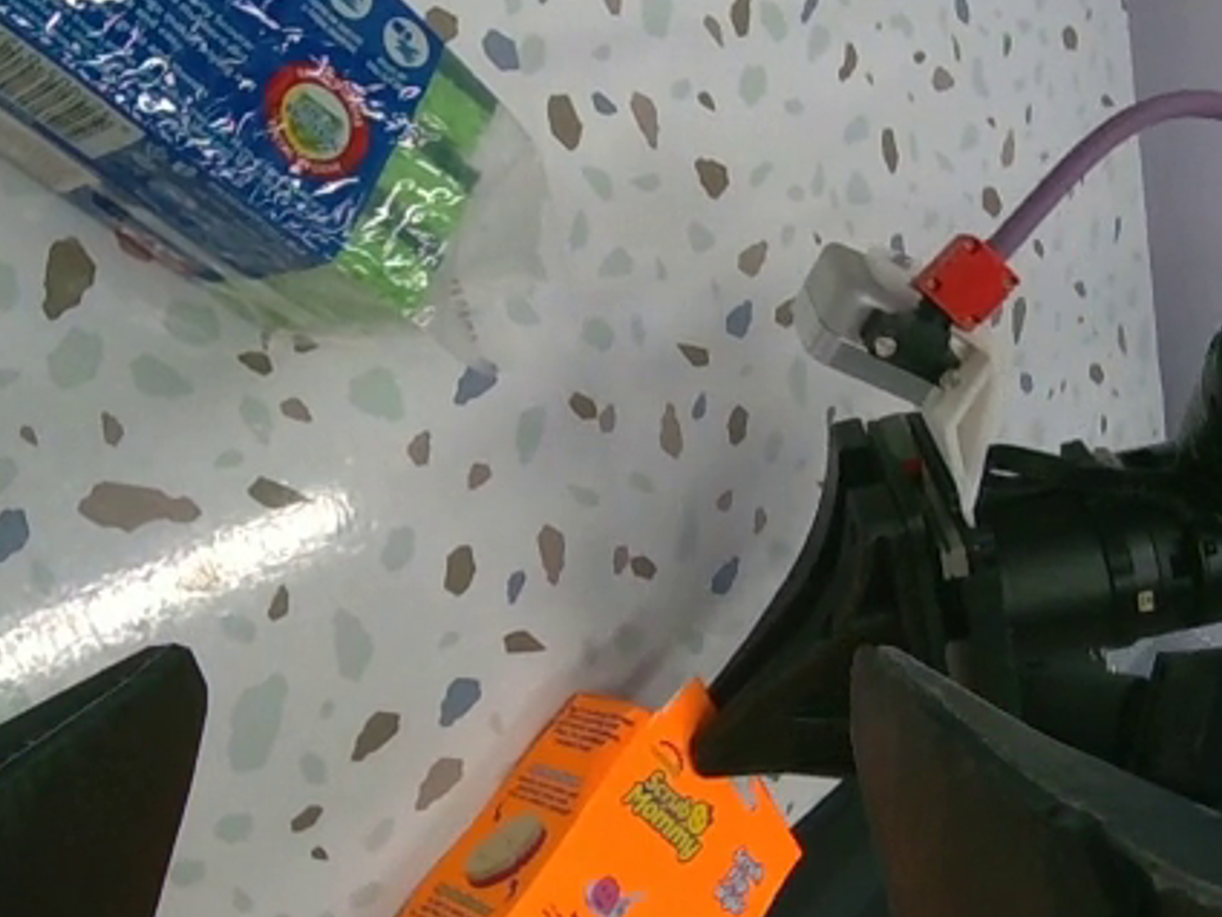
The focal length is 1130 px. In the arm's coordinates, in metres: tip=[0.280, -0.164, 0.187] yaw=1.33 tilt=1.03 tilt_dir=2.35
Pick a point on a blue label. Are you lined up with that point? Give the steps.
Blue label: pixel (183, 30)
Going straight down, the gripper lands at: (79, 561)
Error right in the picture ~ -0.005 m (measured parallel to the ground, though from here the point appears right of the landing spot)
Error up in the picture ~ 0.110 m
Picture right, in the arm's axes = (cos(yaw), sin(yaw)) = (cos(1.33), sin(1.33)) = (0.238, 0.971)
Picture up, in the arm's axes = (-sin(yaw), cos(yaw)) = (-0.971, 0.238)
Move = error right * picture right + error up * picture up = -0.005 * (0.238, 0.971) + 0.110 * (-0.971, 0.238) = (-0.108, 0.021) m
New position = tip + move = (0.280, -0.164) + (-0.108, 0.021) = (0.172, -0.143) m
Length of the move = sqrt((-0.108)**2 + 0.021**2) = 0.110 m
Lined up (within 0.02 m)? 0.110 >= 0.02, so no
